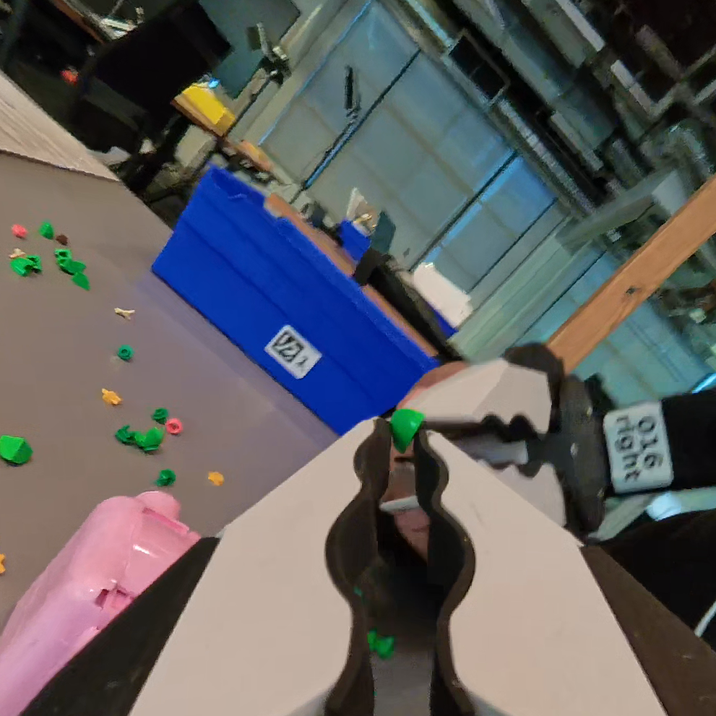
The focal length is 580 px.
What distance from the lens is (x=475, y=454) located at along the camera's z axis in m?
0.221

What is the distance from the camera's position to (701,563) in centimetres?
33.8

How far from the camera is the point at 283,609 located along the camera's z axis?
7.8 centimetres

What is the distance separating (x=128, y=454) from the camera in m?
0.280

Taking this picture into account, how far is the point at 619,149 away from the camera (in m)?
4.878

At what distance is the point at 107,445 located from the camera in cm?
27.4

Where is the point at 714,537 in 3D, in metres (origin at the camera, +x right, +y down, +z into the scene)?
(0.240, 0.122, 0.351)

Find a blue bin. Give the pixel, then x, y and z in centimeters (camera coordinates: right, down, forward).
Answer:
(290, 304), at (-5.4, -3.5, 53.6)

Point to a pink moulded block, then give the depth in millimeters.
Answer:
[80, 604], 129 millimeters

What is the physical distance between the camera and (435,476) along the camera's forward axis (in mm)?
117

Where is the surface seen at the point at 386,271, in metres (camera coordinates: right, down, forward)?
(0.095, -0.215, 1.782)

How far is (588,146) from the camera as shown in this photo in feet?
16.977
